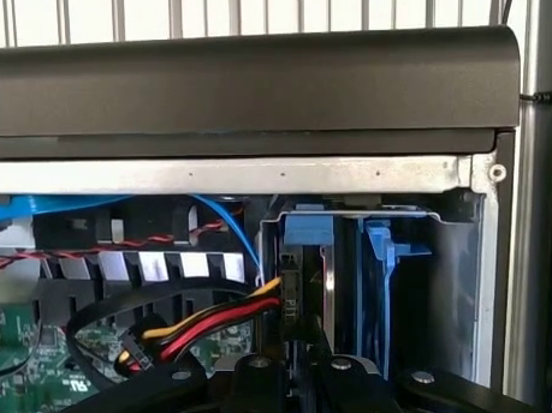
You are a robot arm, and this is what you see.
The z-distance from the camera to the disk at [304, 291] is one hundred sixty-nine millimetres.
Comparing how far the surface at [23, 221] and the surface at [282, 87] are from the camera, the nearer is the surface at [282, 87].
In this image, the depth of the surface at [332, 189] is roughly one hundred forty-three millimetres.
